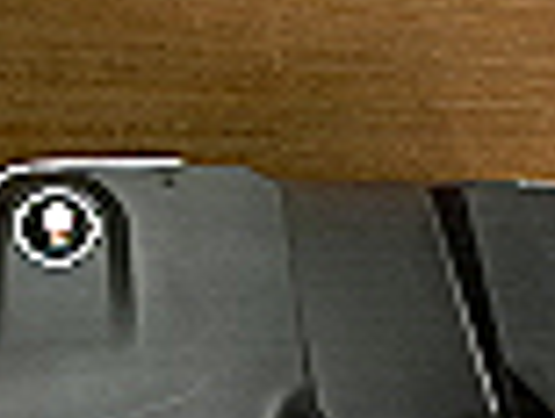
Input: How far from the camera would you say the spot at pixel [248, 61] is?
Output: 89.6 cm
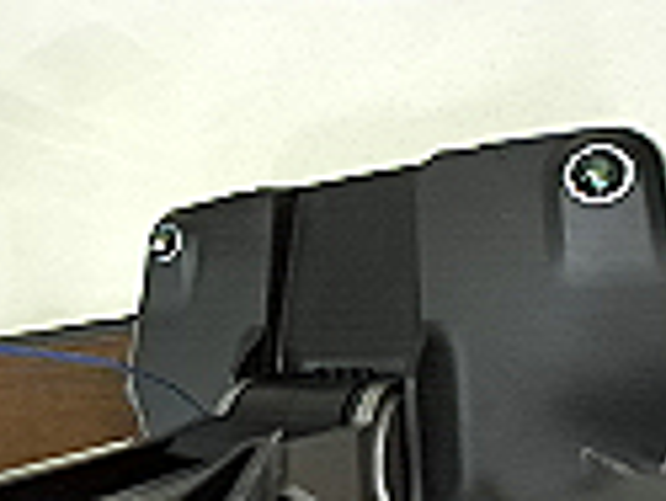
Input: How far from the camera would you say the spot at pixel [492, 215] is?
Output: 46.8 cm
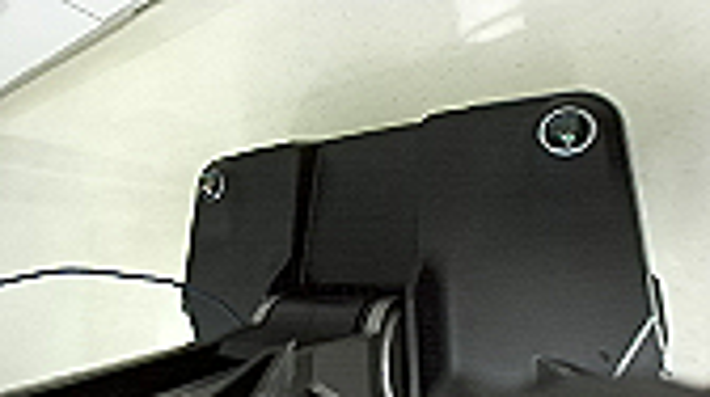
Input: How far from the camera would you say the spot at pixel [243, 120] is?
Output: 103.1 cm
